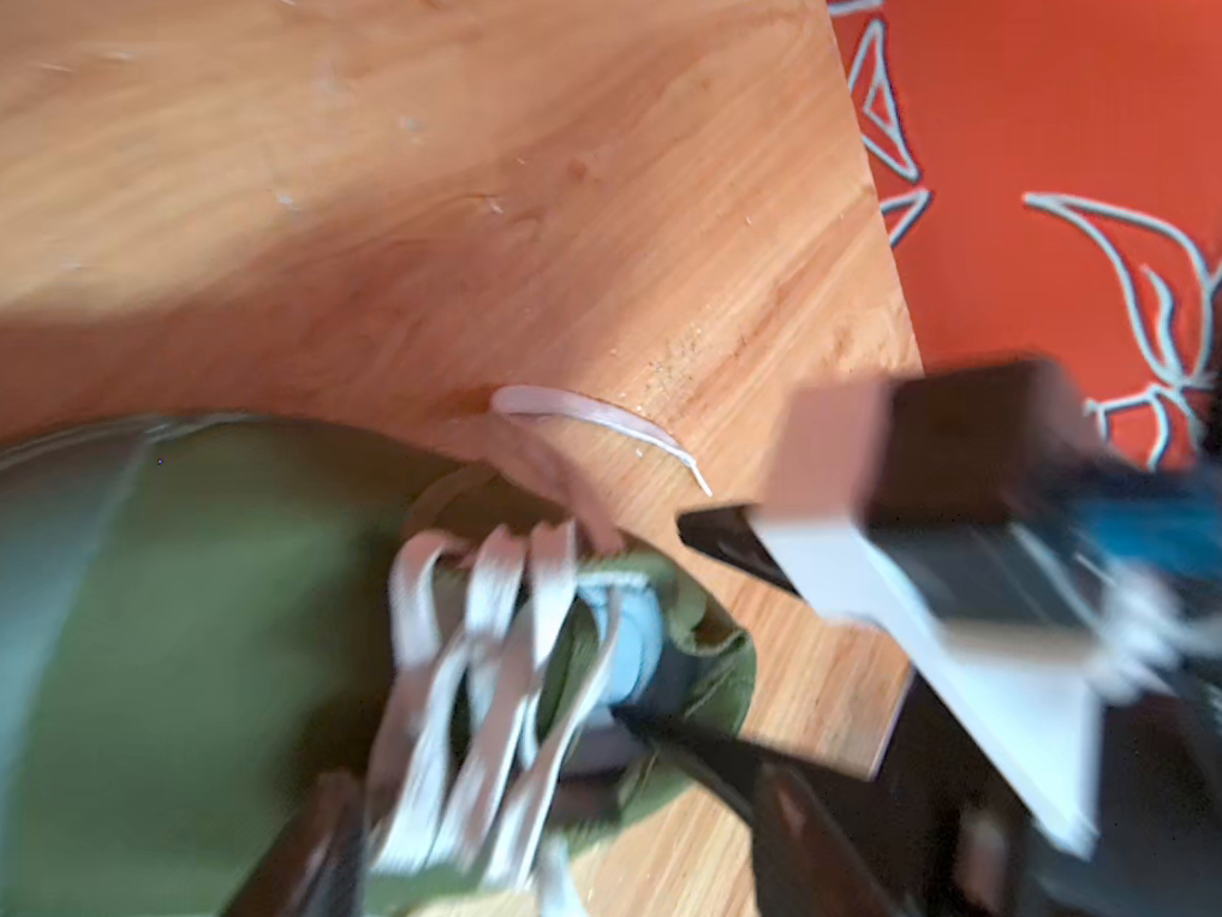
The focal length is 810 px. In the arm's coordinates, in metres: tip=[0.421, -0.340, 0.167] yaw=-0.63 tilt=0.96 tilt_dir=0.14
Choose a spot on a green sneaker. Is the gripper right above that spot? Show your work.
Green sneaker: at (170, 614)
Where the gripper would land: (203, 672)
Error right in the image ≈ -0.007 m
Error up in the image ≈ 0.011 m
Image right, in the arm's axes = (cos(yaw), sin(yaw)) = (cos(-0.63), sin(-0.63)) = (0.808, -0.589)
Image up, in the arm's axes = (-sin(yaw), cos(yaw)) = (0.589, 0.808)
Move = error right · image right + error up · image up = -0.007 · (0.808, -0.589) + 0.011 · (0.589, 0.808) = (0.001, 0.013) m
Target = tip + move = (0.421, -0.340) + (0.001, 0.013) = (0.422, -0.327) m
Length of the move = √(0.001² + 0.013²) = 0.013 m
Lined up (within 0.02 m)? 0.013 < 0.02, so yes
